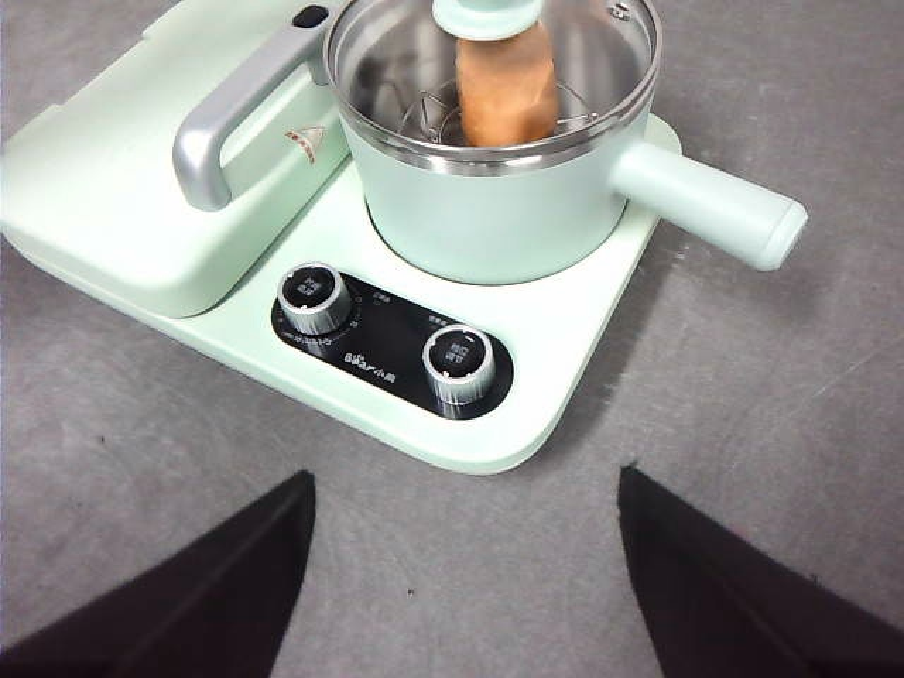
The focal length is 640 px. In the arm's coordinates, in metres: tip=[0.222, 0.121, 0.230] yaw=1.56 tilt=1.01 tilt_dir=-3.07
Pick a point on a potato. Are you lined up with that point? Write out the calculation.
Potato: at (506, 86)
Where the gripper would land, going straight down: (521, 674)
Gap right in the picture ≈ 0.012 m (measured in the arm's xy plane; from this camera angle, the point appears left of the landing spot)
Gap up in the picture ≈ 0.220 m
Picture right, in the arm's axes = (cos(yaw), sin(yaw)) = (cos(1.56), sin(1.56)) = (0.011, 1.000)
Picture up, in the arm's axes = (-sin(yaw), cos(yaw)) = (-1.000, 0.011)
Move = gap right × picture right + gap up × picture up = 0.012 × (0.011, 1.000) + 0.220 × (-1.000, 0.011) = (-0.220, 0.014) m
Goal = tip + move = (0.222, 0.121) + (-0.220, 0.014) = (0.002, 0.135) m
Length of the move = √((-0.220)² + 0.014²) = 0.220 m
Lined up (within 0.02 m)? 0.220 ≥ 0.02, so no
